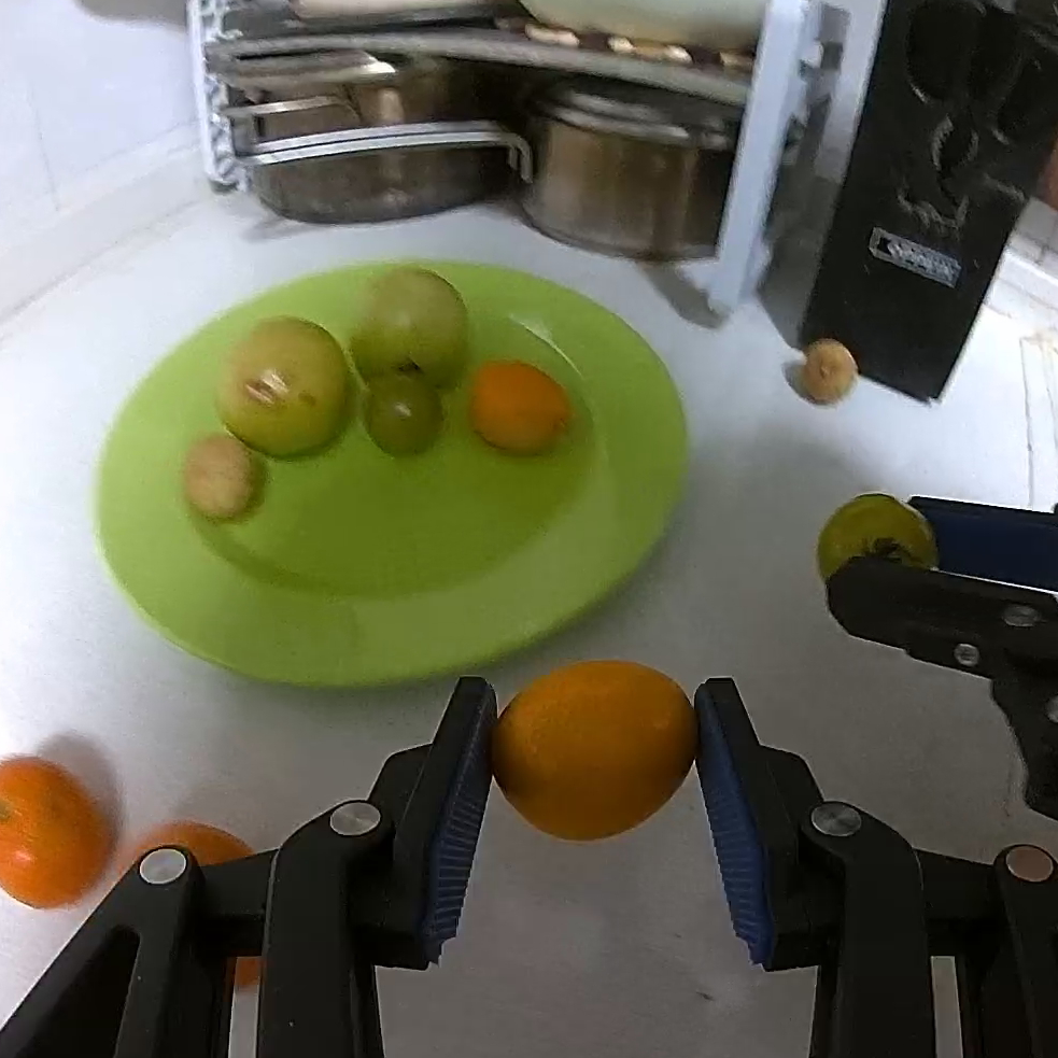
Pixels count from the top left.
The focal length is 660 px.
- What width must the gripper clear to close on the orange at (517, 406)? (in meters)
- 0.037 meters
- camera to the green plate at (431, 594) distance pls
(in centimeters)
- 18.8 centimeters
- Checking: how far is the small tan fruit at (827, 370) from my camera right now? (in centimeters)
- 27.7 centimeters
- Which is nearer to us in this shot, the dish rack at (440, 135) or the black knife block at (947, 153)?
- the black knife block
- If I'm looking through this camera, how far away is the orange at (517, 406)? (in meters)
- 0.221 meters
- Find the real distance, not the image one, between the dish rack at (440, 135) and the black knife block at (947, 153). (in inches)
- 10.2 inches
